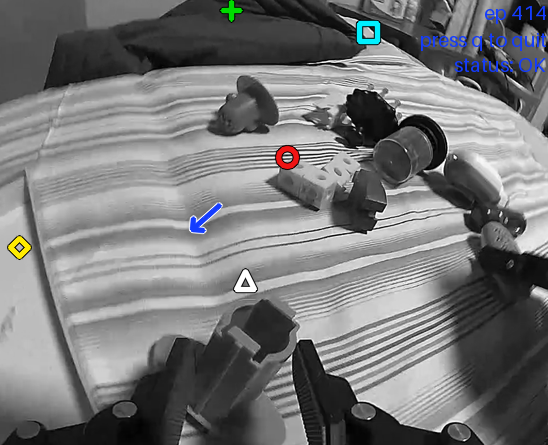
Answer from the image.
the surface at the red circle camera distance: 28.2 centimeters
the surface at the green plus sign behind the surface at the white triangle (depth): 35.9 centimeters
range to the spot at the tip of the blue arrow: 21.6 centimeters
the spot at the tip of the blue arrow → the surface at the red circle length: 11.1 centimeters
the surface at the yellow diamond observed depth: 17.6 centimeters
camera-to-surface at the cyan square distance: 71.5 centimeters
